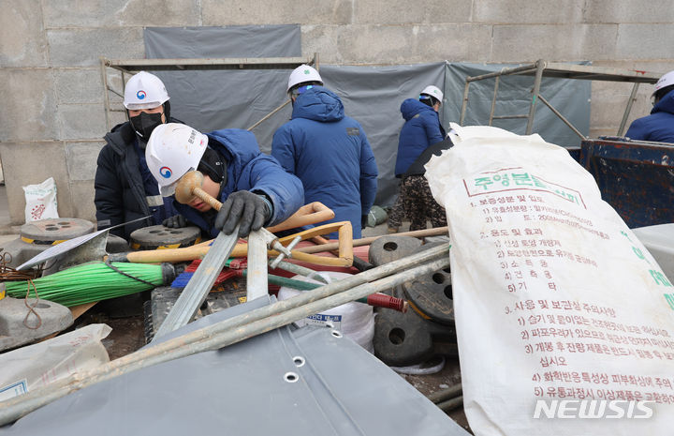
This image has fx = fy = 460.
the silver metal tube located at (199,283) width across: 0.05 meters
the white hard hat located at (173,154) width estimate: 0.24 meters
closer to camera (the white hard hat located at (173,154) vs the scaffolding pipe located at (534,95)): the white hard hat
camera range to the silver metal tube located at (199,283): 1.09 meters
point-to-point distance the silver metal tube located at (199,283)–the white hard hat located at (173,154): 0.63 meters
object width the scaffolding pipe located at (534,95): 0.04 meters
